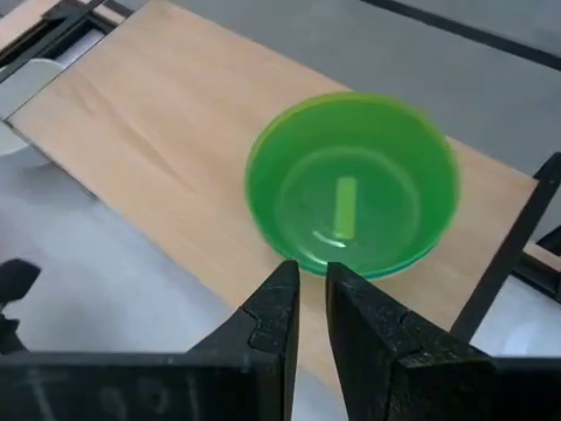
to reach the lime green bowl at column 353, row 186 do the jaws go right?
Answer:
yes
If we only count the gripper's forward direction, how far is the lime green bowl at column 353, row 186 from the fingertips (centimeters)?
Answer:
approximately 14.2 cm
